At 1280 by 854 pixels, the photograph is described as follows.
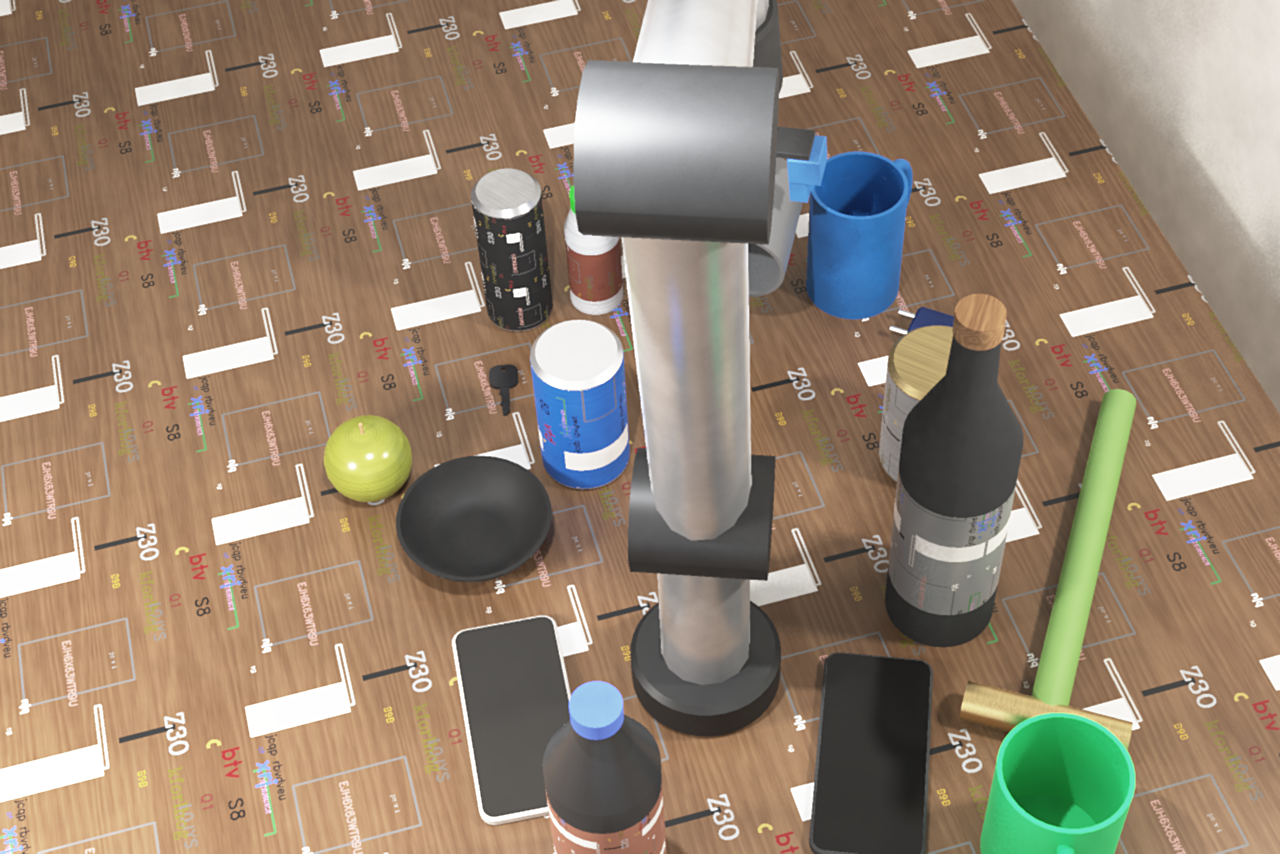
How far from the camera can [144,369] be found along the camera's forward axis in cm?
154.7

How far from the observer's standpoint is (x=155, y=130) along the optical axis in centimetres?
172.7

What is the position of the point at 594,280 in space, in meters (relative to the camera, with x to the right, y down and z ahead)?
(-0.036, -0.115, 1.537)

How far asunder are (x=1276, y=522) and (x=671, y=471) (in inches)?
21.47

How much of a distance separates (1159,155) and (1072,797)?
0.721 m

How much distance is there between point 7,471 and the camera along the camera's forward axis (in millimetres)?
1486

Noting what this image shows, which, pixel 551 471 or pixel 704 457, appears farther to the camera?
pixel 551 471

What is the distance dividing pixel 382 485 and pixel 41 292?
0.387 metres

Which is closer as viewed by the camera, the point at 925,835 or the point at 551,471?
the point at 925,835

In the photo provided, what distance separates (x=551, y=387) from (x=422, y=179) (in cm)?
37.9

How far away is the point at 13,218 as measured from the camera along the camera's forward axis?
1662 millimetres

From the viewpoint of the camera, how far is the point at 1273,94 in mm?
1540

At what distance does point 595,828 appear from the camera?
1.128 meters

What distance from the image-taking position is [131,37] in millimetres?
1810

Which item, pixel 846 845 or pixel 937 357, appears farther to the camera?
pixel 937 357

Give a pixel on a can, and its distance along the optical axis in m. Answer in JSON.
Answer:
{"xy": [581, 403], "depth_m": 1.374}

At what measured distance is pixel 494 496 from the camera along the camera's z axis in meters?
1.444

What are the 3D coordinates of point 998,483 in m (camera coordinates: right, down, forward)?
(0.224, 0.035, 1.221)
